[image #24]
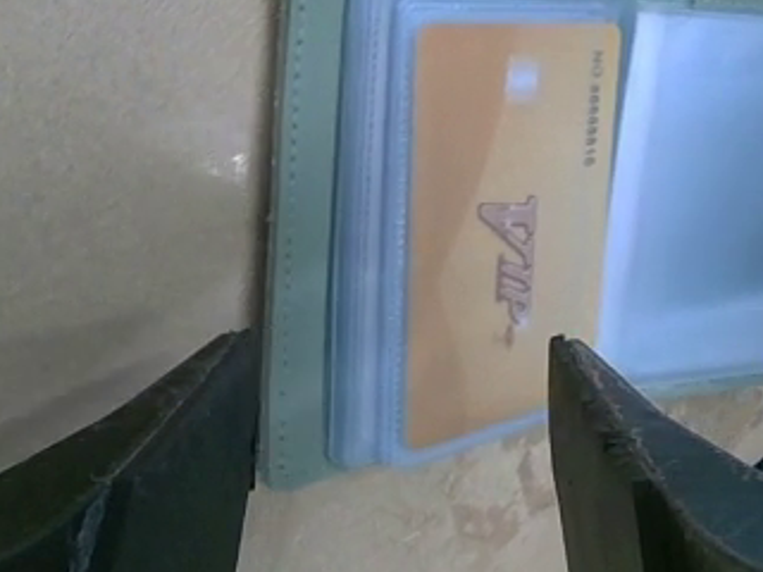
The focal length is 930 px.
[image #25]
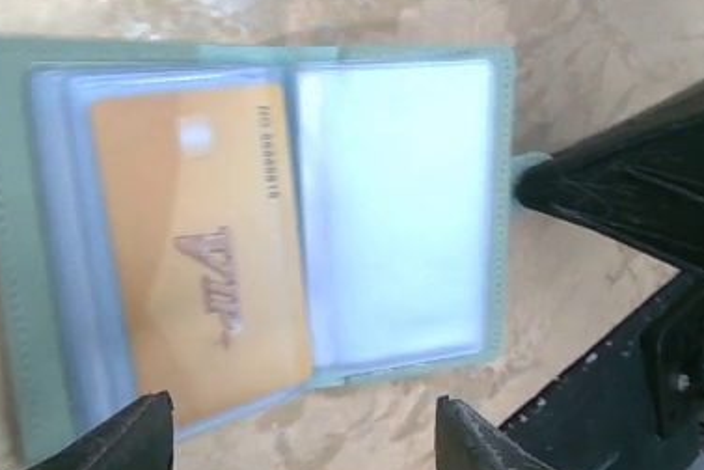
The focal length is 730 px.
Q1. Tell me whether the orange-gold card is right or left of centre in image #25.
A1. left

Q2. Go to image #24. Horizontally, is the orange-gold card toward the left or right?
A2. right

